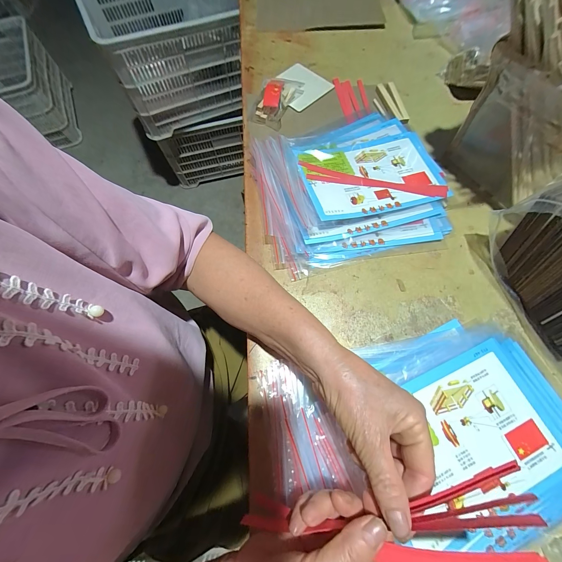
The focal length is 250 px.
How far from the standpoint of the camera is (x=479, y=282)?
1.102ft

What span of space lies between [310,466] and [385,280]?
0.239 metres

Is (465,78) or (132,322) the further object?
(465,78)

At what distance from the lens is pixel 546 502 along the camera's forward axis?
245 mm

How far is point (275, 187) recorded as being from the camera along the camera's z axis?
0.367 metres

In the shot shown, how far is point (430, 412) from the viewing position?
27.6cm

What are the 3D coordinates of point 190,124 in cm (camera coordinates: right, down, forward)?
(-38.6, -67.0, 105.7)

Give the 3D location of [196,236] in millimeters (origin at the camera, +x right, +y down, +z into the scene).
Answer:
(-105, -56, 308)

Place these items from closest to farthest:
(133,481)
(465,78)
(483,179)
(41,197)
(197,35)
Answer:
(41,197), (133,481), (483,179), (465,78), (197,35)

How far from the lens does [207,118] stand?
1.082 metres

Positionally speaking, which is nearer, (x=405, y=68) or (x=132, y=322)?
(x=132, y=322)

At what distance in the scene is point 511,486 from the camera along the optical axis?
0.825 feet

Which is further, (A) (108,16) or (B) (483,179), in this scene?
(A) (108,16)

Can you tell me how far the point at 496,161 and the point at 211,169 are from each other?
1.197m

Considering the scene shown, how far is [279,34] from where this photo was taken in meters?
0.593

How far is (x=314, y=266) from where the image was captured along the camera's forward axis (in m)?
0.350

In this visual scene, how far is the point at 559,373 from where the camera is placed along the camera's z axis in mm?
295

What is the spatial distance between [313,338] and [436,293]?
0.216 metres

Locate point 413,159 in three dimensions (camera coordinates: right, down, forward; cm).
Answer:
(22.0, -20.2, 41.0)

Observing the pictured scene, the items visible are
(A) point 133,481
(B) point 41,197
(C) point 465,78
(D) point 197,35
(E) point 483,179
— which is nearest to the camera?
(B) point 41,197

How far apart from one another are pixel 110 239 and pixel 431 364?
367 mm

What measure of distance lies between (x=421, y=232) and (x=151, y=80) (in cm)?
100.4

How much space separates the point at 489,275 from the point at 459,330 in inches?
3.85
